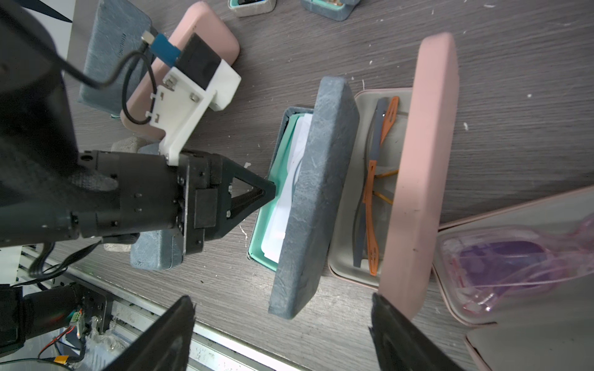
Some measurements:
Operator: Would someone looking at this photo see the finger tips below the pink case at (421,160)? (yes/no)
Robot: yes
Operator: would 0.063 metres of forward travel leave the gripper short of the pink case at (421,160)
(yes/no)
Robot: no
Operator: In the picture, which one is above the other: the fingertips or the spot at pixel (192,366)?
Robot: the fingertips
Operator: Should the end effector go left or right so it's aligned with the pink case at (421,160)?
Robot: right
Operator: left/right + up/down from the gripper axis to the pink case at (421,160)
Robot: right 0.069 metres / up 0.050 metres
